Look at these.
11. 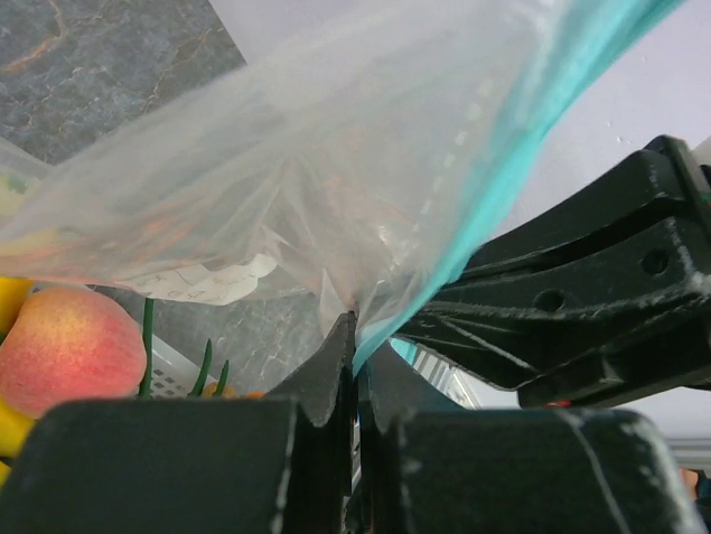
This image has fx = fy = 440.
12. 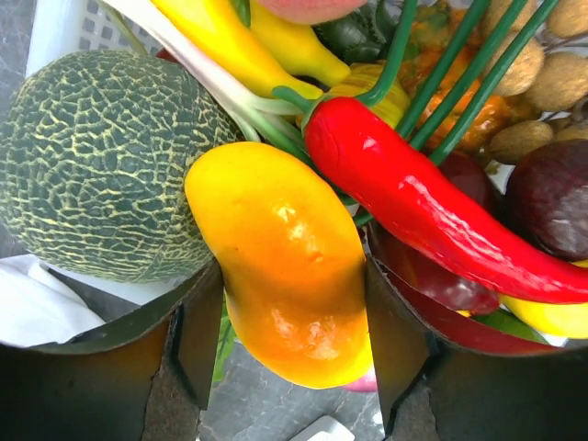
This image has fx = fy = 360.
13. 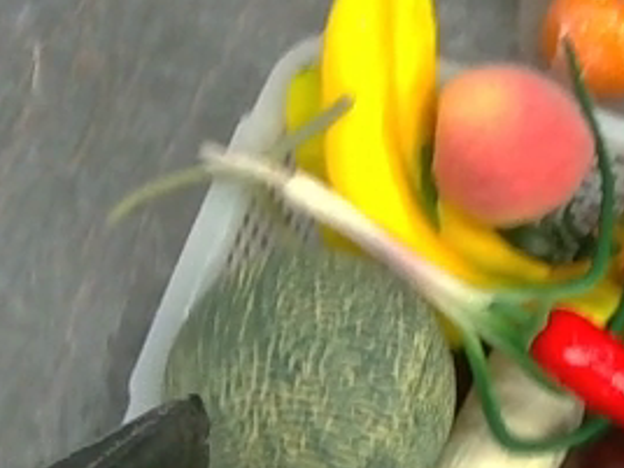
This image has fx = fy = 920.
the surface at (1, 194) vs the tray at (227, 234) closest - the tray at (227, 234)
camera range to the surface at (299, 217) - 0.431m
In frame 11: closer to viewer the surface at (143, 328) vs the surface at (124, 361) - the surface at (124, 361)
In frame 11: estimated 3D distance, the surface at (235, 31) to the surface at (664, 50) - 0.536m
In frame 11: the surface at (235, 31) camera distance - 0.632m
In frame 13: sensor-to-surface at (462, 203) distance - 0.409m
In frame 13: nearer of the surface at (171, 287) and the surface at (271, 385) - the surface at (271, 385)
